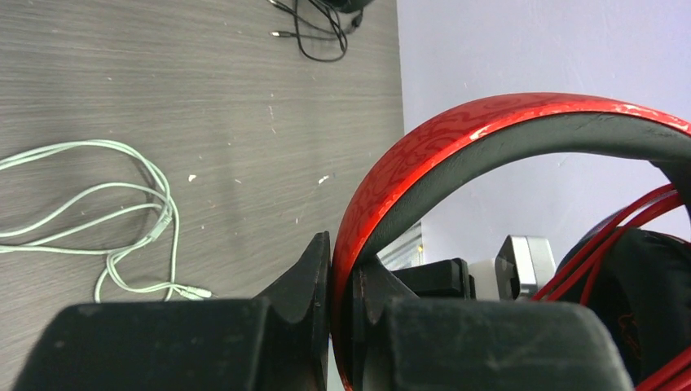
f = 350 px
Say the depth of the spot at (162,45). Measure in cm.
39.2 cm
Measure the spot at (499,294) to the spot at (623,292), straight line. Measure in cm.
10.3 cm
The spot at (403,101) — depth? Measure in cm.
81.2 cm
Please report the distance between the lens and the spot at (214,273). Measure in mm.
456 mm
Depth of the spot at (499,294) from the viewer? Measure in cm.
23.6 cm
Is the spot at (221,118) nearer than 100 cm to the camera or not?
yes
